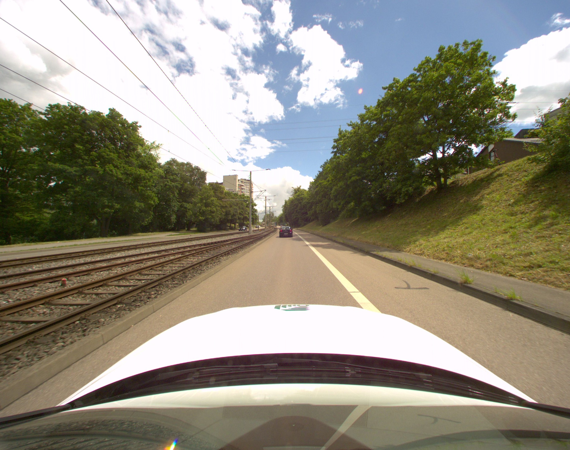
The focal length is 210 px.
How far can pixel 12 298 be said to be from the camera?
464 centimetres

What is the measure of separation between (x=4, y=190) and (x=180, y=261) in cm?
4263

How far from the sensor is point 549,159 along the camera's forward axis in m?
9.78

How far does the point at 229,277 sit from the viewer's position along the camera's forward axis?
6288 millimetres

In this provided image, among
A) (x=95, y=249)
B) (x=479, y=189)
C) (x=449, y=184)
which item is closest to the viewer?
(x=479, y=189)

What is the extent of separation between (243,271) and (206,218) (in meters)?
39.8

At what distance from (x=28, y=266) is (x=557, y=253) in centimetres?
1669

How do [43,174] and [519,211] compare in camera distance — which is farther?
[43,174]

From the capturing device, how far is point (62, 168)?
24472 millimetres

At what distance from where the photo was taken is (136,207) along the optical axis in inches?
1133

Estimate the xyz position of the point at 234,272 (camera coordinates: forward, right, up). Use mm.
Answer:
(6873, -1762, -1564)

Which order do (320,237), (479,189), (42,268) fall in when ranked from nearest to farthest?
(42,268)
(479,189)
(320,237)

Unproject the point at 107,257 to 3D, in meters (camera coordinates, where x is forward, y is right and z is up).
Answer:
(10.38, -8.82, -1.63)

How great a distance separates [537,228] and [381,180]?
601 inches

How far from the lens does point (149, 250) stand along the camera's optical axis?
514 inches

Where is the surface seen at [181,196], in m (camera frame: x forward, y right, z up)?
(55.66, -27.93, 6.99)

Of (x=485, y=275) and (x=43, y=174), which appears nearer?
(x=485, y=275)

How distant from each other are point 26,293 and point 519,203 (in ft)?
53.7

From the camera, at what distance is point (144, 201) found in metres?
32.3

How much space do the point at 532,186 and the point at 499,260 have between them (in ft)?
23.6

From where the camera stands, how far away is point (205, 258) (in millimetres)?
10385

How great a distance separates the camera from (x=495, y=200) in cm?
1055

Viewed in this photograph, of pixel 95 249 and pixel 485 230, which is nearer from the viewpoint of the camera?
pixel 485 230
